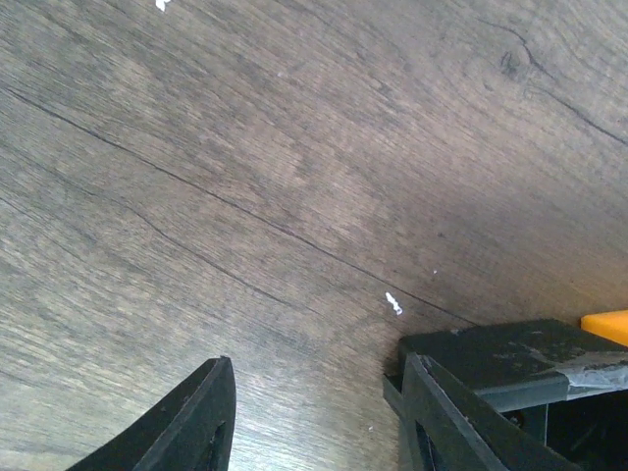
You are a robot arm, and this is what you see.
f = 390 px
Input: How far away from the viewer does the spot at (x=605, y=296) sit?
Output: approximately 240 millimeters
Input: Depth to the spot at (x=575, y=418), please.
Output: approximately 226 millimeters
Input: How far is the spot at (x=59, y=71) from where the picture was taken?
Output: approximately 163 millimeters
